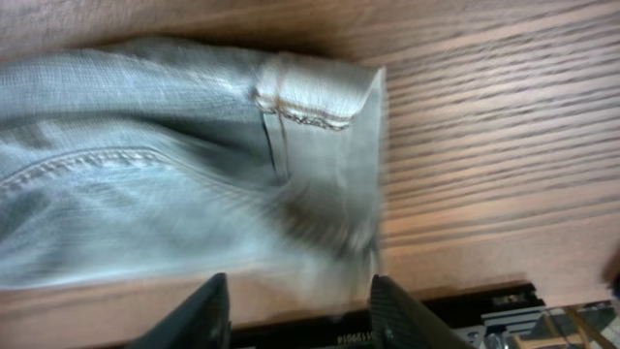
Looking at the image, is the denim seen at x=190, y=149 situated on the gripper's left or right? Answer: left
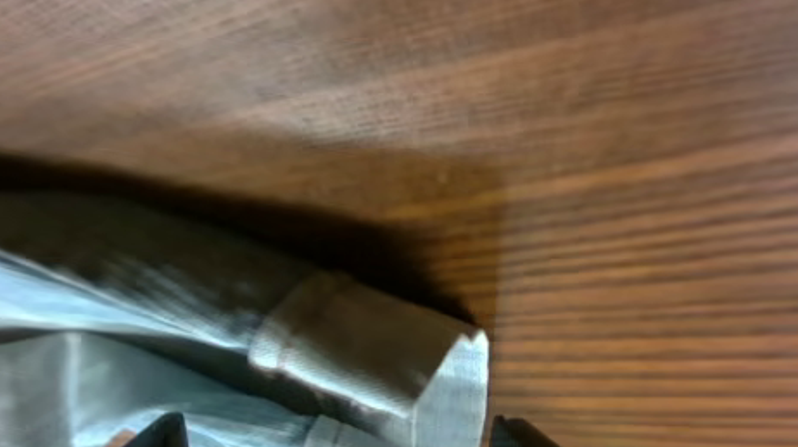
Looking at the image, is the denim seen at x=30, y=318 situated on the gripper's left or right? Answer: left
